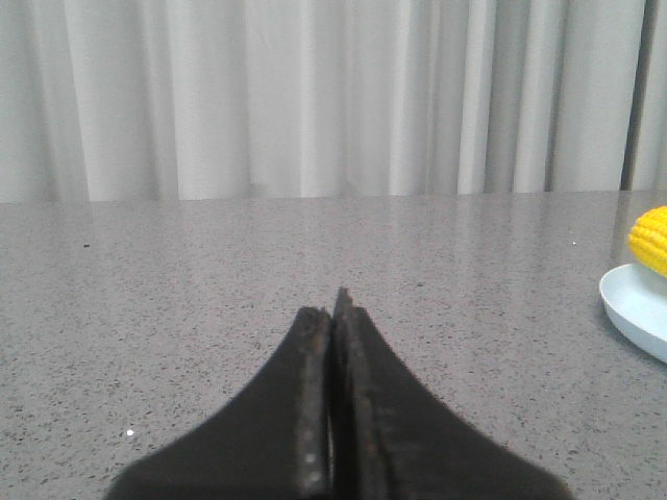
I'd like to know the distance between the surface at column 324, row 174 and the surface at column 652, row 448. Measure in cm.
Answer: Around 56.6 centimetres.
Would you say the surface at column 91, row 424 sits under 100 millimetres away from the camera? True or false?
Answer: False.
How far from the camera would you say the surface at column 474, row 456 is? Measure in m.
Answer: Around 0.063 metres.
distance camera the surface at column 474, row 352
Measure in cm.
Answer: Around 32.7 centimetres.
